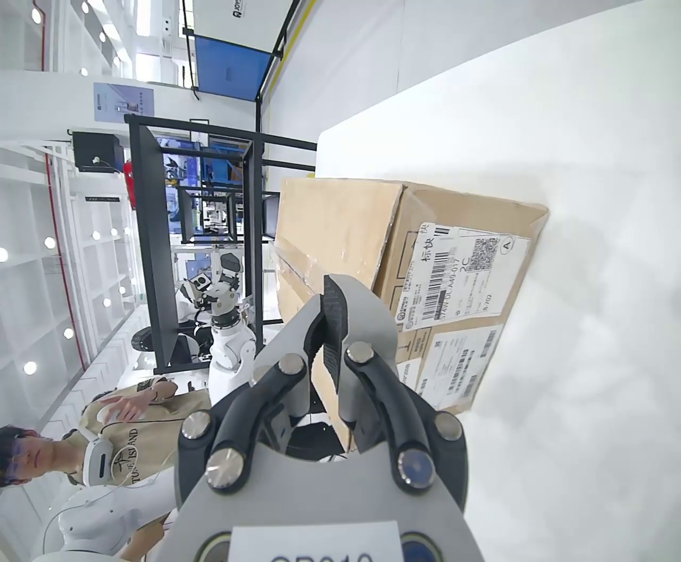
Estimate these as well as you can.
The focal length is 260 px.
Which is the far one, the point at [396, 209] or the point at [298, 261]? Return JSON.
=> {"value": "point at [298, 261]"}
How far do you reckon the point at [242, 441] is from the point at [396, 209], in cm? Return JSON.
=> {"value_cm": 14.3}
What's the depth of the point at [84, 497] in this frame, in cm? Return JSON.
=> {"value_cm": 46.4}
I'd like to know which is nearer the camera: the point at [505, 381] or the point at [201, 427]. Return JSON.
=> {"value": "point at [201, 427]"}
If I'm looking through this camera, how far away is the point at [107, 499], in cm? Return JSON.
=> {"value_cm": 46.6}
What's the depth of the point at [242, 441] in this frame, in cm? Return JSON.
=> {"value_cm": 6.3}
Let me check the distance from the point at [84, 497] to the point at [201, 427]. (Unit: cm) Return JSON.
=> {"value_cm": 69.8}
